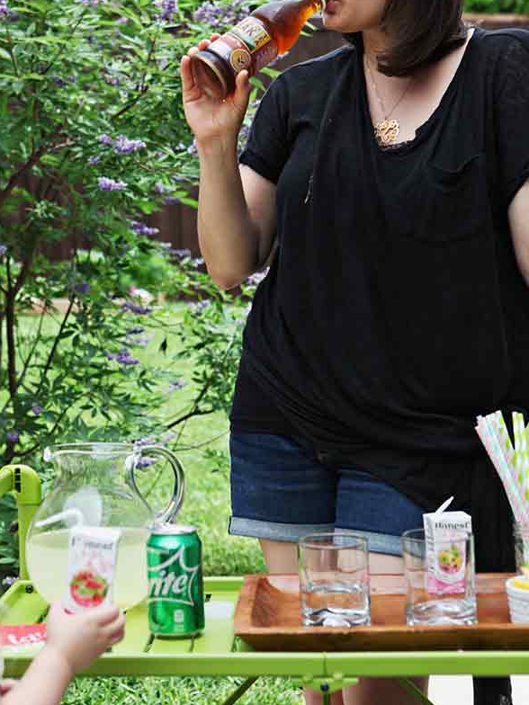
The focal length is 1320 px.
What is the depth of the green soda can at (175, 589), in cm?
186.6
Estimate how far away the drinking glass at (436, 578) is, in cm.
177.7
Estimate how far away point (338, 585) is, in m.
1.787
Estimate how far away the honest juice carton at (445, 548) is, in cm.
177.3
